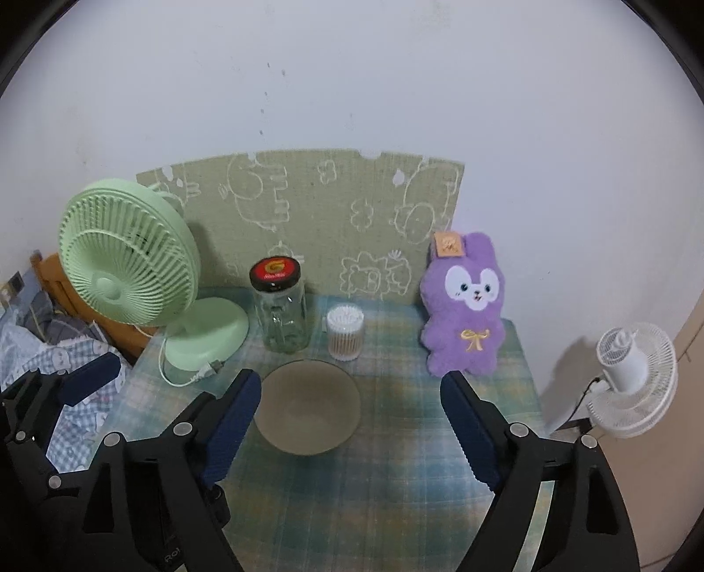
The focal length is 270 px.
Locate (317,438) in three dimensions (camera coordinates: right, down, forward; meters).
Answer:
(-0.035, 0.146, 0.263)

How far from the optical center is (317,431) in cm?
27.5

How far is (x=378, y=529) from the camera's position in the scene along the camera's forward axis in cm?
22.3

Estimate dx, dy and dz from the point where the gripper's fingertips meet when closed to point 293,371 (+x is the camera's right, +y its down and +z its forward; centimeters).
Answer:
(-7.1, 5.1, 19.6)

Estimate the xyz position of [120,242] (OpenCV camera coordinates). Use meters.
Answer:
(-0.221, -0.057, 0.188)

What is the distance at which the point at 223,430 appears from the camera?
0.075 metres

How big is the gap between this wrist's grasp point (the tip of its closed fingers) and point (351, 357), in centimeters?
28.7

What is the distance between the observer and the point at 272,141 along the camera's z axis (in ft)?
1.116

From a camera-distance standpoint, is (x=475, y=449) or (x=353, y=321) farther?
(x=353, y=321)

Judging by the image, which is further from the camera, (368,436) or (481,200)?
(481,200)

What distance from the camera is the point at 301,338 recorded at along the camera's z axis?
40.8 centimetres

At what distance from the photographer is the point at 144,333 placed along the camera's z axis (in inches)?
24.92

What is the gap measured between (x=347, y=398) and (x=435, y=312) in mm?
181

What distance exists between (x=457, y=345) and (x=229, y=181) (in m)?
0.437

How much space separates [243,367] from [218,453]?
35.6cm

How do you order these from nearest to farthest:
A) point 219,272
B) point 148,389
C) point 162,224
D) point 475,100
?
point 162,224, point 475,100, point 148,389, point 219,272

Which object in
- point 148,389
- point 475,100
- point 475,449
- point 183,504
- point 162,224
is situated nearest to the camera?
point 183,504

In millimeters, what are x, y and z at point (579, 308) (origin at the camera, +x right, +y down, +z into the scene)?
(530, 16, 461)

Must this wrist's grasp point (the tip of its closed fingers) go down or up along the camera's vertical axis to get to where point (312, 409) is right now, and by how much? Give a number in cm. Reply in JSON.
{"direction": "down", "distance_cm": 9.7}

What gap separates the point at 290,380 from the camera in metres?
0.323

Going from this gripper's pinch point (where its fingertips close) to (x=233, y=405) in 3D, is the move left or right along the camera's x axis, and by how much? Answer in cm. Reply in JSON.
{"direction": "left", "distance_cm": 4.2}

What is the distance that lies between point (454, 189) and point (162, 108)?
50.6cm

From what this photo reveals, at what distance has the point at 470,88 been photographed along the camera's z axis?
25.7 centimetres

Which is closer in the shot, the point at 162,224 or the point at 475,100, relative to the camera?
the point at 162,224

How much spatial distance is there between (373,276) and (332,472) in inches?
12.83

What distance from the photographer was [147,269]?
21.8cm

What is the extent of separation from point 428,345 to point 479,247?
0.557 feet
